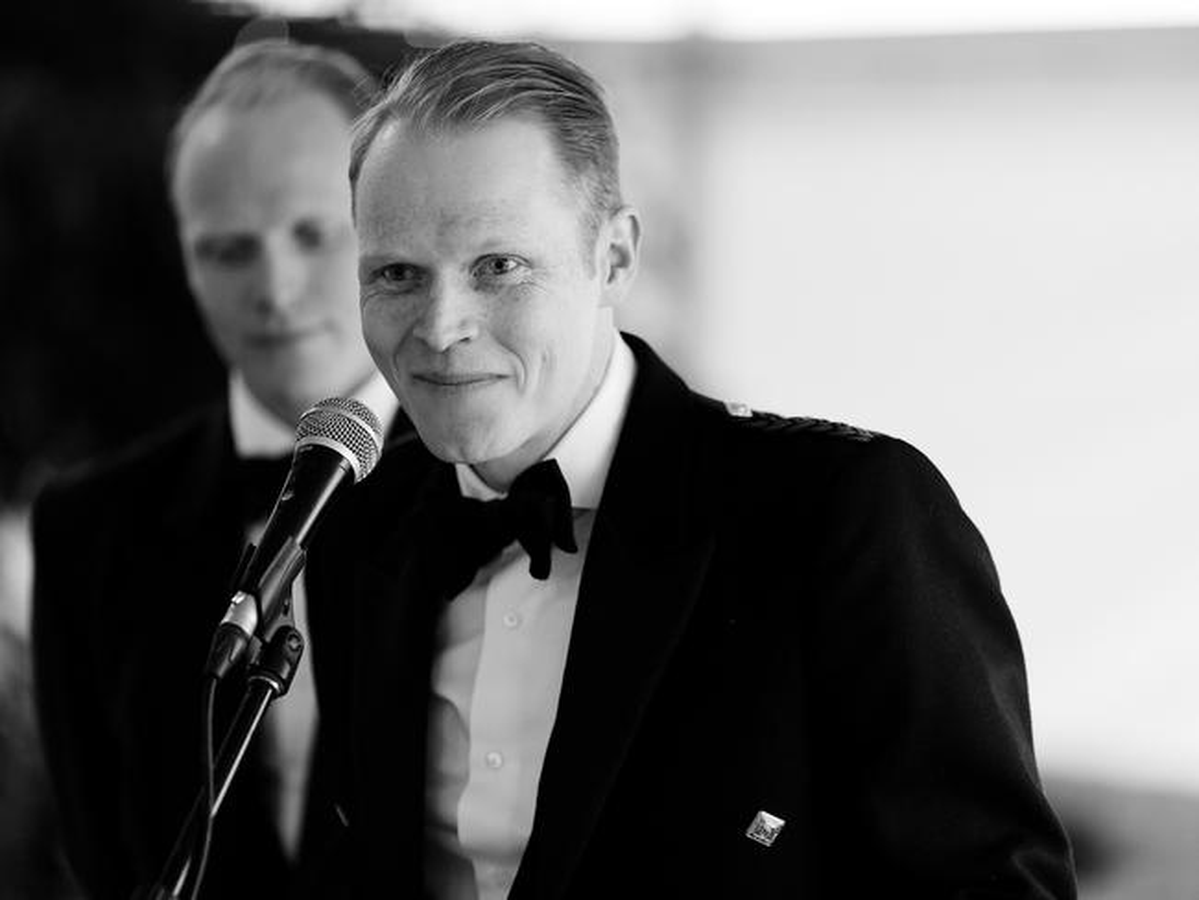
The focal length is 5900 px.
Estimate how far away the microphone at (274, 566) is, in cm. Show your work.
Edges: (336, 397), (224, 678)
Actual span across the view ~ 16.4 cm
Span in pixels = sqrt((336 - 224)**2 + (678 - 397)**2) = 302 px
Distance from the camera = focal length * actual span / span in pixels = 5900 * 16.4 / 302 = 320.4 cm
